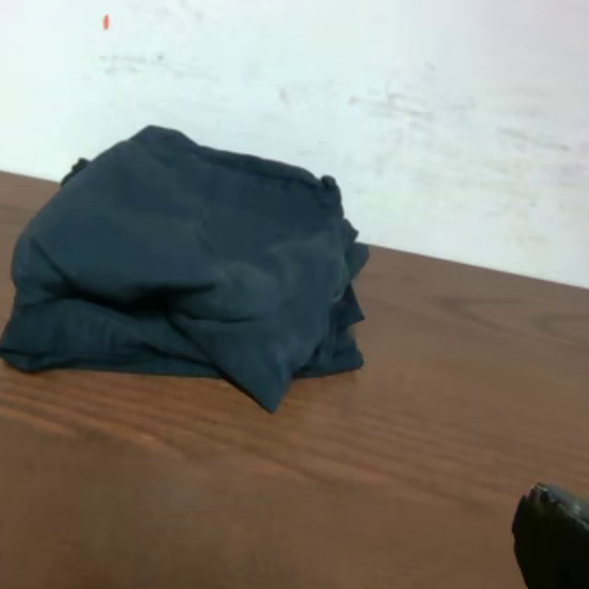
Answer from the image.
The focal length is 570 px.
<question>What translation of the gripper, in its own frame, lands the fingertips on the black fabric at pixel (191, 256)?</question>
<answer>3.7cm to the left, 4.8cm down, 25.6cm forward.</answer>
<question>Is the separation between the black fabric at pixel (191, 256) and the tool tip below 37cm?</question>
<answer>Yes.</answer>
